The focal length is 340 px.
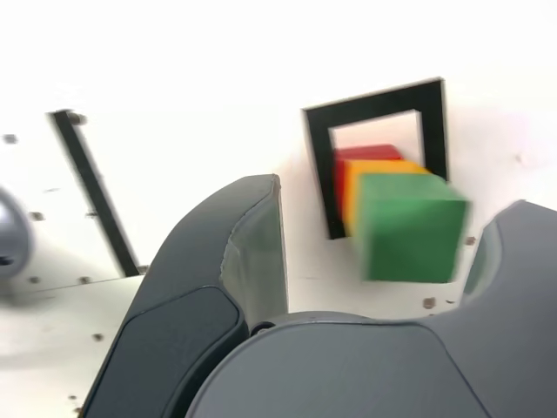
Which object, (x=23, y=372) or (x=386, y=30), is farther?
(x=23, y=372)

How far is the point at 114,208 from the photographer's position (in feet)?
0.935

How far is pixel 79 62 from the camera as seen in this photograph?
0.801ft

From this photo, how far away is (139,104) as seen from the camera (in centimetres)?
25.2

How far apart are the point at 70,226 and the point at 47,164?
0.056m

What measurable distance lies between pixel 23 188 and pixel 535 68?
1.306 ft

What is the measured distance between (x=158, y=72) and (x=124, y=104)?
0.037 m

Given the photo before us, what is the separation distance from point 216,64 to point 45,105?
0.452ft

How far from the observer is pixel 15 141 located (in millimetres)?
270

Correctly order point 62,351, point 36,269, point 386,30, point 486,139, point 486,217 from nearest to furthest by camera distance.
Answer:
1. point 386,30
2. point 486,139
3. point 486,217
4. point 36,269
5. point 62,351

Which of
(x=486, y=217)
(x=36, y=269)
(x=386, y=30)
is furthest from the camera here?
(x=36, y=269)

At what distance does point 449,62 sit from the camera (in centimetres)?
22.5

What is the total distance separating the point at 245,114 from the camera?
24.8 cm

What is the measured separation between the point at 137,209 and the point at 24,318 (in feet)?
0.601

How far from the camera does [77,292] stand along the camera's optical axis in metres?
0.321

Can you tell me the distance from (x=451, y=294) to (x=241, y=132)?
0.223 metres

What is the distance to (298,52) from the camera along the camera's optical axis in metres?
0.230

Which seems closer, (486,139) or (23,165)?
(486,139)

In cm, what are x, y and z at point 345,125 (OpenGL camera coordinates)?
(5.1, 6.1, -24.6)

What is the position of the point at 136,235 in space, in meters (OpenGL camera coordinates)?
(-0.121, -0.022, -0.293)

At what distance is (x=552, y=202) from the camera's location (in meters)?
0.255

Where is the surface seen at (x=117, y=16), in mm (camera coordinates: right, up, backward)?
(-108, 132, -231)

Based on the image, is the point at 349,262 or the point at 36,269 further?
the point at 36,269
